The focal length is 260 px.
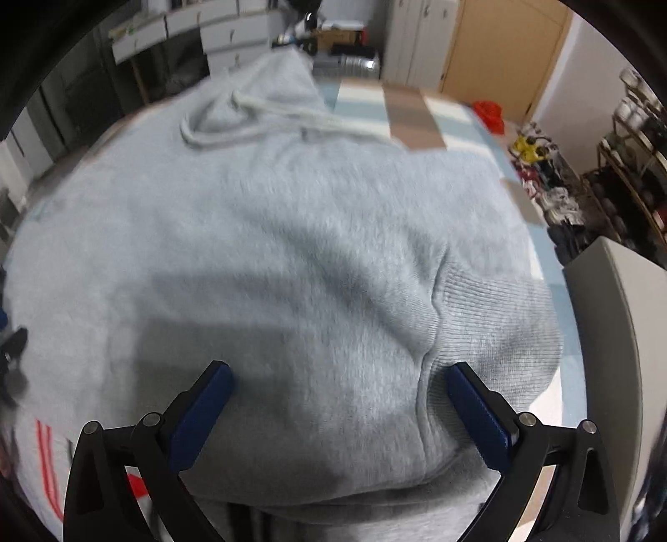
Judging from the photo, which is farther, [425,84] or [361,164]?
[425,84]

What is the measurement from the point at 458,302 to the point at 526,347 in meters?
0.045

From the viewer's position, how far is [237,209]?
0.127m

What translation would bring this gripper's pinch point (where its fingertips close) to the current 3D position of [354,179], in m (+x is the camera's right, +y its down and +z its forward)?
(0.007, -0.100, 0.012)

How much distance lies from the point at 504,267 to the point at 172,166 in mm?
237

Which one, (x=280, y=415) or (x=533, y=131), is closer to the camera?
(x=280, y=415)

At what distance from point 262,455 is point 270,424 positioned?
0.014 m

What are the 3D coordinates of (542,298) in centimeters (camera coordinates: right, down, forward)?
(11.6, 0.6, 11.5)

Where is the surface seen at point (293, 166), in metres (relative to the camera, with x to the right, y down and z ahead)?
(-0.028, -0.073, 0.140)

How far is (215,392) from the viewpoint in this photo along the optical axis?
3.26 inches

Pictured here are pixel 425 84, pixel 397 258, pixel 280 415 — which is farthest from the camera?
pixel 425 84

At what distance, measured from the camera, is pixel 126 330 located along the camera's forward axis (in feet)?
0.330

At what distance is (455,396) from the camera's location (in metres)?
0.091

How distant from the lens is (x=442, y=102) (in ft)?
0.854

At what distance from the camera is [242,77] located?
0.165m

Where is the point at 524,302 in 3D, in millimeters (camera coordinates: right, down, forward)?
(99, 7, 113)

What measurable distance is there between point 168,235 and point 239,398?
0.328ft

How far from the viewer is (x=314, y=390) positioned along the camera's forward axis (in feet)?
0.310

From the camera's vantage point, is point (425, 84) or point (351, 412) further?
point (425, 84)

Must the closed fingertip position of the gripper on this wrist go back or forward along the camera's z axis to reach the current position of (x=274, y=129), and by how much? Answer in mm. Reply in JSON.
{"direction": "forward", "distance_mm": 32}

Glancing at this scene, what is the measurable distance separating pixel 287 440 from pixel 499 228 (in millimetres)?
164

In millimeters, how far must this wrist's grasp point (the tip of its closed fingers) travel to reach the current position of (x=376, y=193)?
92

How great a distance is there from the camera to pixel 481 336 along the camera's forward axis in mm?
107

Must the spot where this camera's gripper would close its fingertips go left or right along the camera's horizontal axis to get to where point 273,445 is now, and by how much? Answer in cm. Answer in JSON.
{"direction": "left", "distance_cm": 2.8}

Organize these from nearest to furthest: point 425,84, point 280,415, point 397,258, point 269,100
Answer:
point 280,415, point 397,258, point 269,100, point 425,84

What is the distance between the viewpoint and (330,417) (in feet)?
0.296

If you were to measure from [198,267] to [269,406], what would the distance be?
74mm
